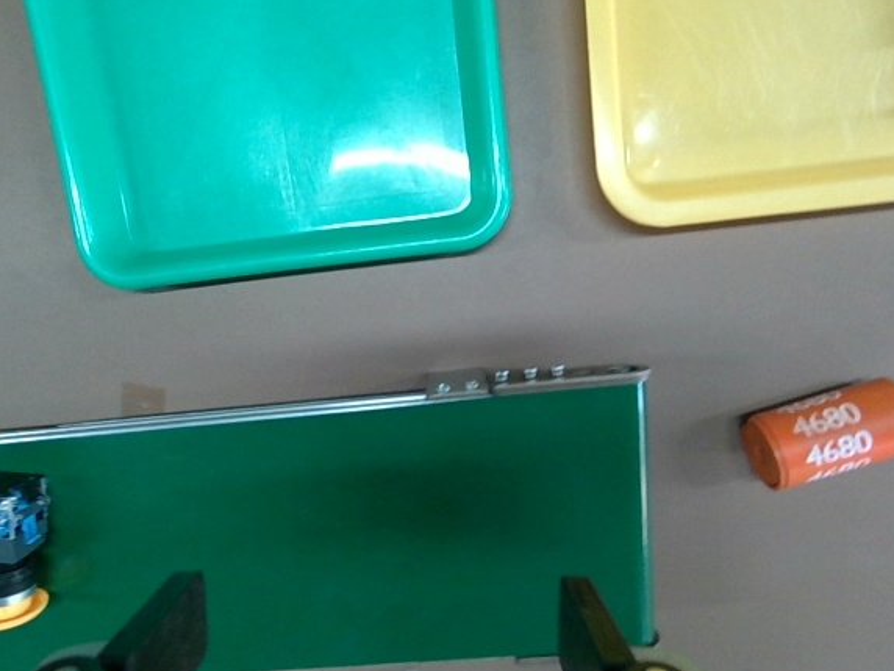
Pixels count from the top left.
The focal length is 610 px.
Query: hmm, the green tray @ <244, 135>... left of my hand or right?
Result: left
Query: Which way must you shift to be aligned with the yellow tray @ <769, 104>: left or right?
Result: right
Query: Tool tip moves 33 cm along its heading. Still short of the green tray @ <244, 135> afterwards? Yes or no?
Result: no
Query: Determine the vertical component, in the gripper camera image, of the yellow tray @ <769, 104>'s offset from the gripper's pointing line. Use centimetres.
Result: up: 18.9 cm
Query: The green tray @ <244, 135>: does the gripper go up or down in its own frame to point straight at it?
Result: up
